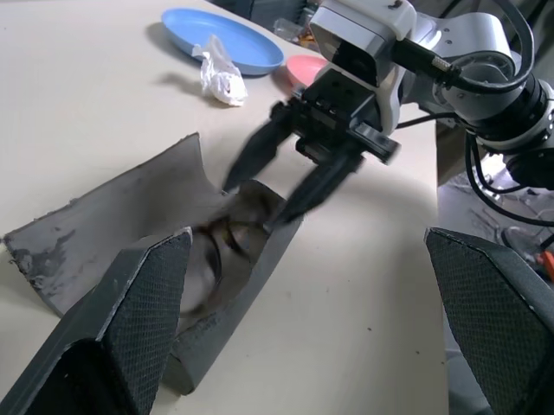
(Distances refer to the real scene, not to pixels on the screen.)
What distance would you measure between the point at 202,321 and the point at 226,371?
40 mm

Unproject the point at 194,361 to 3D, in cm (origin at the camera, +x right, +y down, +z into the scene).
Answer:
(-4.2, 7.7, 17.1)

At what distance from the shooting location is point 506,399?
0.067 m

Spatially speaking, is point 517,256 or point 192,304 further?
point 192,304

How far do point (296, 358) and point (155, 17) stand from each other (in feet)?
1.966

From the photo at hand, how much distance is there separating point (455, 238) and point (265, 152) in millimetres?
157

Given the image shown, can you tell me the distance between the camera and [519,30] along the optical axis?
0.783 ft

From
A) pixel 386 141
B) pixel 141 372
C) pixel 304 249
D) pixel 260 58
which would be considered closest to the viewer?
pixel 141 372

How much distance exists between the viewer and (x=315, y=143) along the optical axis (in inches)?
9.62

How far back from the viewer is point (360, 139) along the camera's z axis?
21.5 centimetres

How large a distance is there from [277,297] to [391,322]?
93 millimetres

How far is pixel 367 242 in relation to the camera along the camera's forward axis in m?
0.322

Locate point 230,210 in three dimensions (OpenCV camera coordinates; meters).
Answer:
(-0.037, 0.002, 0.273)

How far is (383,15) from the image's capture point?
0.548 feet

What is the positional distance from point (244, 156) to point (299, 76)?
0.407 metres

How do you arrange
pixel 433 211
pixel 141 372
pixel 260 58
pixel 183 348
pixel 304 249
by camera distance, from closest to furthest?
1. pixel 141 372
2. pixel 183 348
3. pixel 304 249
4. pixel 433 211
5. pixel 260 58

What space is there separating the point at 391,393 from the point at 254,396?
3.66 inches

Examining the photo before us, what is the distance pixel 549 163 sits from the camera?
0.311 meters

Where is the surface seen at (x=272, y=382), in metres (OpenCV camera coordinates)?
(-0.003, 0.102, 0.199)

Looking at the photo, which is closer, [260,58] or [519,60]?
[519,60]

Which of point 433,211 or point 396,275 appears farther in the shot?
point 433,211

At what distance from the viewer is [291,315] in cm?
23.7

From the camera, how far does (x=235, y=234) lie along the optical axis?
25.9 centimetres
